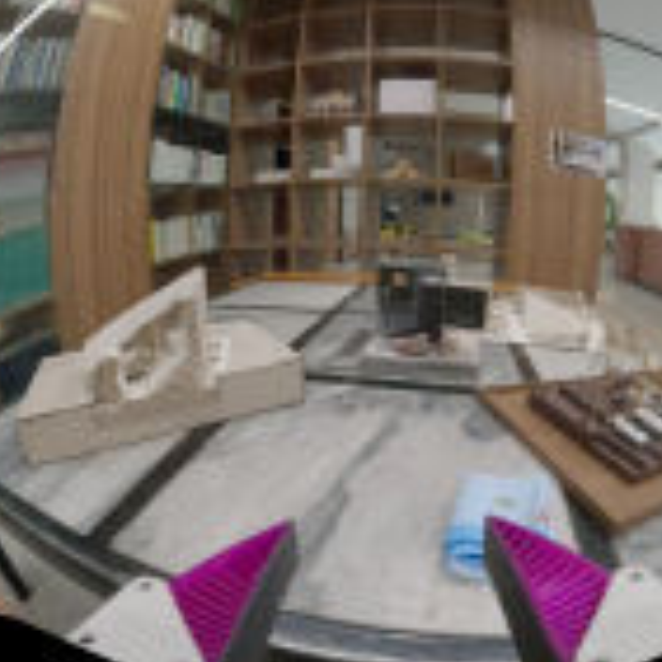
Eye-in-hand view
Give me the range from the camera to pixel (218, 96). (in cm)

273.0

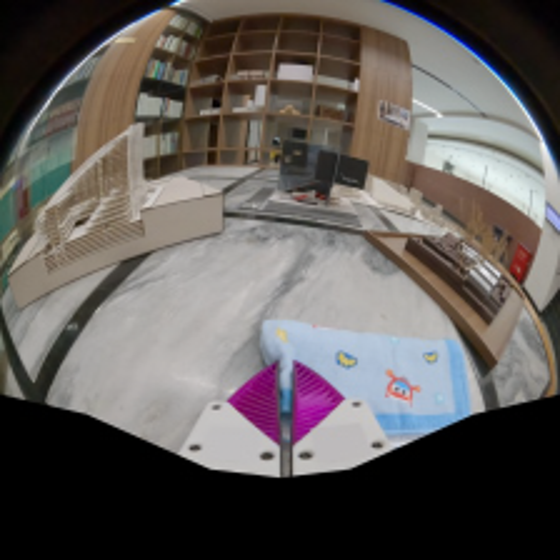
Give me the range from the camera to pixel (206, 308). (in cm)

26.3

